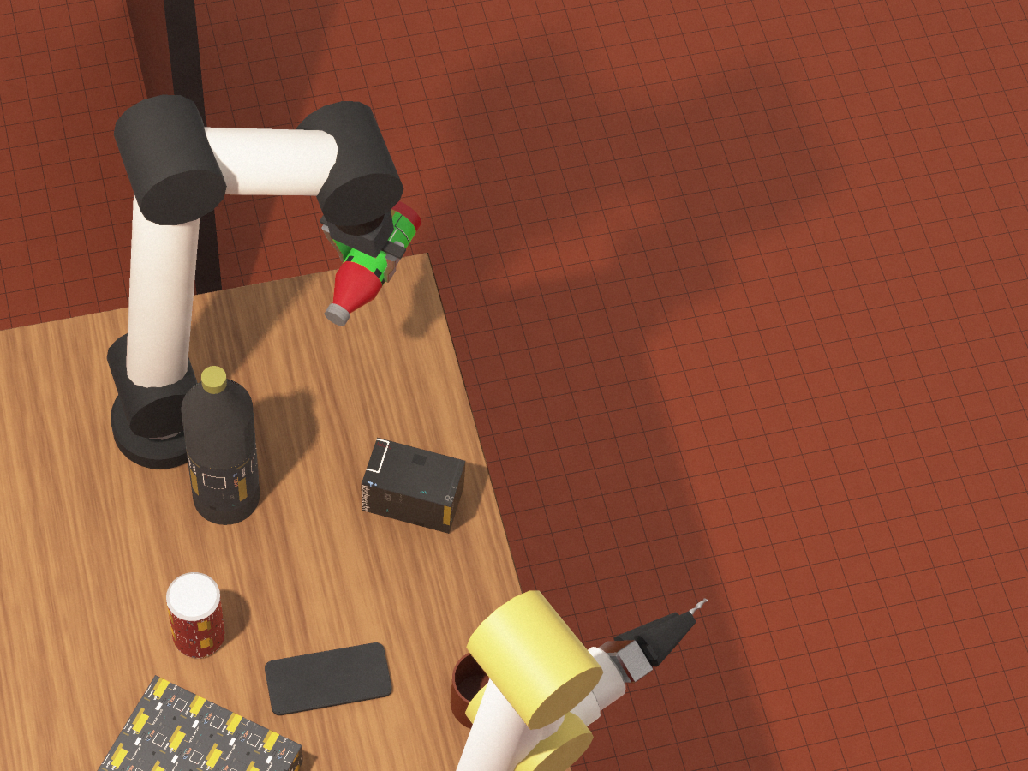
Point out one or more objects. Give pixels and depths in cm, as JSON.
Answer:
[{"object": "phone", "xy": [327, 678], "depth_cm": 307.7}, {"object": "bottle", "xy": [221, 448], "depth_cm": 300.6}]

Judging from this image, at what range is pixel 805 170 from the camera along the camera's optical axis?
4.60 m

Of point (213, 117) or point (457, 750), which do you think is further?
point (213, 117)

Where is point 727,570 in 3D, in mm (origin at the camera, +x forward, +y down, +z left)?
(4169, 317, -366)

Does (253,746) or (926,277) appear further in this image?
(926,277)

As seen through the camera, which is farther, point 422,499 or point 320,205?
point 422,499

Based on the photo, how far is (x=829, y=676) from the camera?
4.08 m

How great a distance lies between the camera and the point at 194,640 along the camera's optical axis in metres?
3.04

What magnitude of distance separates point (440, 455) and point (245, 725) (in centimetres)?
43.9

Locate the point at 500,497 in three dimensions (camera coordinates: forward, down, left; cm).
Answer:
(421.6, 19.3, 2.3)

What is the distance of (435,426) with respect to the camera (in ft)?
10.75

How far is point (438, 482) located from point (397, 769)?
1.227 feet

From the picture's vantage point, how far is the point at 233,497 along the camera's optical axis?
3123mm

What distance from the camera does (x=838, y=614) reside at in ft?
13.58

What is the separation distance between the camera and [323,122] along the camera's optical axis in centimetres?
284.4

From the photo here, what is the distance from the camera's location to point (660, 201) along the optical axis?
14.906ft

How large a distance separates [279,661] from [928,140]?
6.789 feet

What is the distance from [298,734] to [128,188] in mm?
1712
